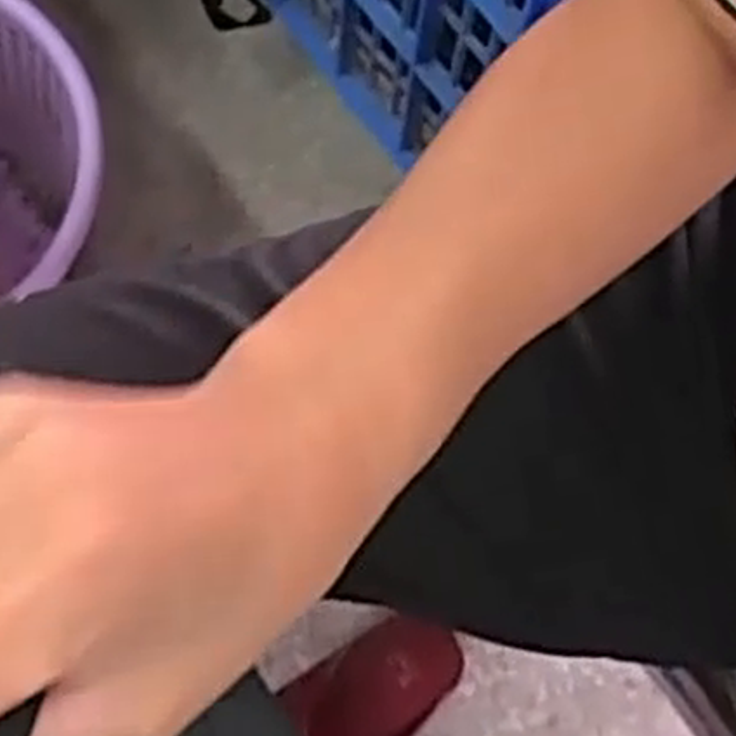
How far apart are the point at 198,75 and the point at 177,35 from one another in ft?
0.335

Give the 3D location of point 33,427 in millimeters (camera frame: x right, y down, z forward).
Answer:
(-66, 12, 267)

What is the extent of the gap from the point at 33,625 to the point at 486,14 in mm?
647

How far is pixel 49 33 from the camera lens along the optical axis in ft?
2.935

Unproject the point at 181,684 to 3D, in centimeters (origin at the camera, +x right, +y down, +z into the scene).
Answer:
(-3.8, 6.4, 28.2)

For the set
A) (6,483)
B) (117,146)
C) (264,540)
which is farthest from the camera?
(117,146)

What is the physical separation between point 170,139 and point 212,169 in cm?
4.5

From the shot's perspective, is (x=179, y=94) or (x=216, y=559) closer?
(x=216, y=559)

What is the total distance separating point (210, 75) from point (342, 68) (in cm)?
13.9

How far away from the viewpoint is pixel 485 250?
1.164 ft

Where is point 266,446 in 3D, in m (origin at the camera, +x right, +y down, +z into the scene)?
(-0.022, 0.017, 0.296)

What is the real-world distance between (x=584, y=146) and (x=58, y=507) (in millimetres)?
183

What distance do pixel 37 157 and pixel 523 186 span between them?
0.820 metres

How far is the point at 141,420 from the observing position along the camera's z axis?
280 millimetres

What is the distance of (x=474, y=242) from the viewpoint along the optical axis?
1.162ft

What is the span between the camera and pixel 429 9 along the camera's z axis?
35.39 inches

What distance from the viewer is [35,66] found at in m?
0.949

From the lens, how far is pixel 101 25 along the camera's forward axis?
1225 millimetres

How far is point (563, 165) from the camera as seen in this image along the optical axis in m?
0.359

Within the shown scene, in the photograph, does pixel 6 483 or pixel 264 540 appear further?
pixel 264 540

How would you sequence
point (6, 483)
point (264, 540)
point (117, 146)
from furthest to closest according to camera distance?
1. point (117, 146)
2. point (264, 540)
3. point (6, 483)

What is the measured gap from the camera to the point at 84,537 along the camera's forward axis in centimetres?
24.8
